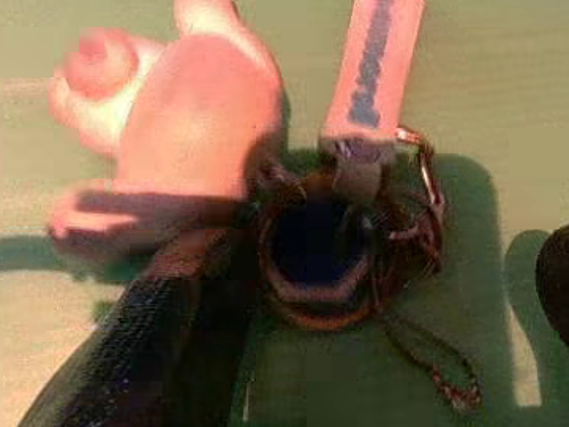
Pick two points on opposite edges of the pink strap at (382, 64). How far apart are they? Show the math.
Real size ≈ 1.2 cm
Edge pixels: (343, 57), (408, 70)
Size in the image = √((408 − 343)² + (70 − 57)²) = 66 px
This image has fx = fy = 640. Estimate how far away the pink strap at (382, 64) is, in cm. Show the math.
Depth = focal length × real size / size in the image = 640 × 1.2 / 66 = 11.6 cm
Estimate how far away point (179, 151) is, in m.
0.10
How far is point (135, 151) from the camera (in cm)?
9.6
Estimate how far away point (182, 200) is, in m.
0.10
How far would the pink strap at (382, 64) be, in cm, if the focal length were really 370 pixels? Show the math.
Depth = focal length × real size / size in the image = 370 × 1.2 / 66 = 6.7 cm
